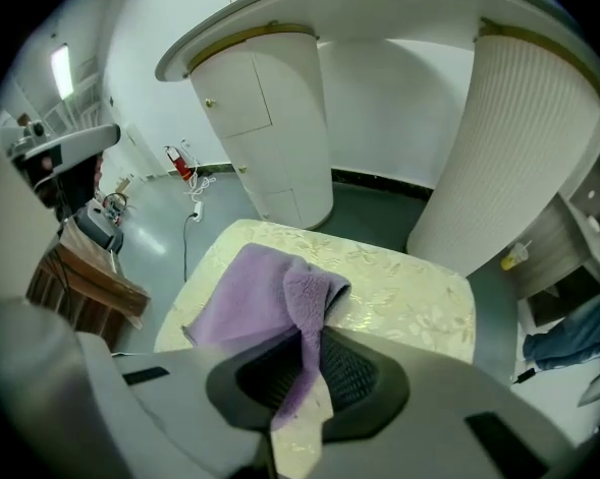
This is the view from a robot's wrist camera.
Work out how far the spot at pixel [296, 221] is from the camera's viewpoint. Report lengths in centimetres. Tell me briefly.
The spot at pixel [296, 221] lies at roughly 66.7 centimeters from the camera.
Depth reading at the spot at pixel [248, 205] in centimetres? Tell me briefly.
The spot at pixel [248, 205] is at a depth of 99.1 centimeters.
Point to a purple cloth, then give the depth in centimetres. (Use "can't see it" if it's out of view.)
[306, 332], 9.4 centimeters
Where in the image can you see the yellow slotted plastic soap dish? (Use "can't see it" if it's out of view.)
can't see it
